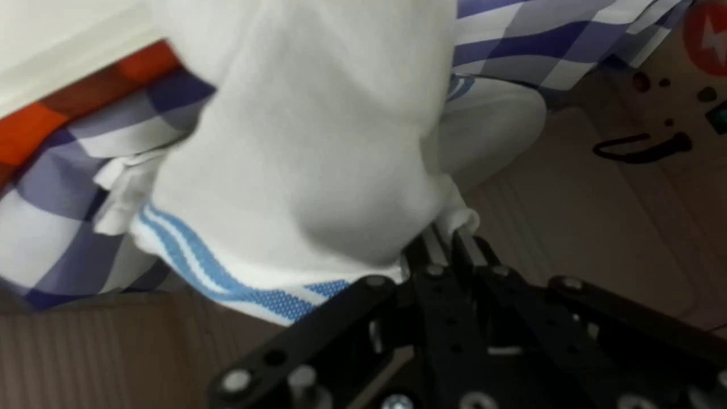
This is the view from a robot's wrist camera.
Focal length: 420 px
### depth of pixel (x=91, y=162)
~20.6 cm

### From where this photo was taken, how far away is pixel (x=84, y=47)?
~15.0 cm

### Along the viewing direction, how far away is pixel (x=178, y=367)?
~39.0 cm

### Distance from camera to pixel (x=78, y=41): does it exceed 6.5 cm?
yes

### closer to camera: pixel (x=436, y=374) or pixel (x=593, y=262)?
pixel (x=436, y=374)

